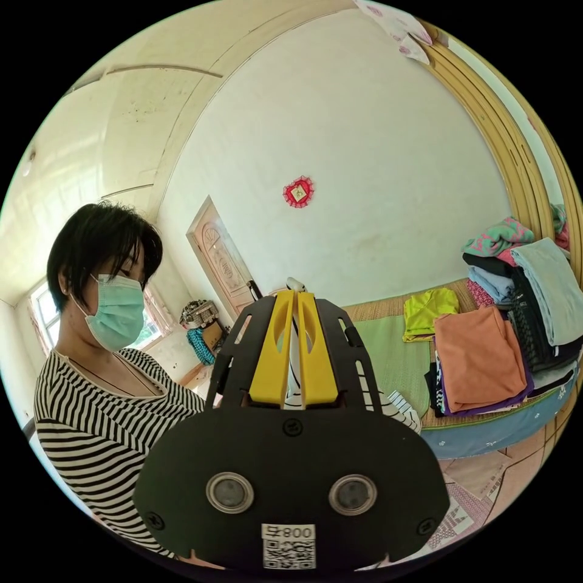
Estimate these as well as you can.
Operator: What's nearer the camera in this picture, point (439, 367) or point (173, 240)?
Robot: Point (439, 367).
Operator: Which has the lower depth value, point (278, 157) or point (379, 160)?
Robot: Point (379, 160).
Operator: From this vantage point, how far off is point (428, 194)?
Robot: Roughly 0.789 meters.
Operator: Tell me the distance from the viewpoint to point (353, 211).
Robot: Roughly 1.135 meters.
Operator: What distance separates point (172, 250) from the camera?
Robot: Roughly 3.015 meters.
